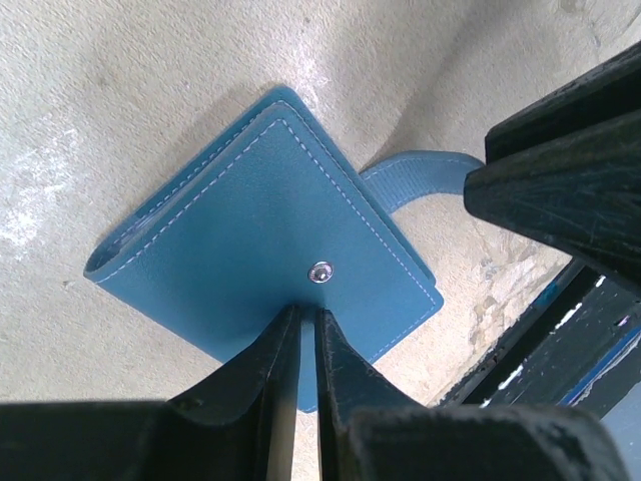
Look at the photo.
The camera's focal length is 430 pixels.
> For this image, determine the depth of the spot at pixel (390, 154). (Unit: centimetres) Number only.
14.7
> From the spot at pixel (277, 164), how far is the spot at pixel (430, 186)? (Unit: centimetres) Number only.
6.2
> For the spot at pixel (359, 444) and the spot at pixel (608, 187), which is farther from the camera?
spot at pixel (608, 187)
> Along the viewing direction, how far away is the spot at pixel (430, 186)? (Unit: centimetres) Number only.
15.3
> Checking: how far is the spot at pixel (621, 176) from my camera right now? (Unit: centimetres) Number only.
7.6
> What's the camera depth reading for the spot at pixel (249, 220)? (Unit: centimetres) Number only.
12.3
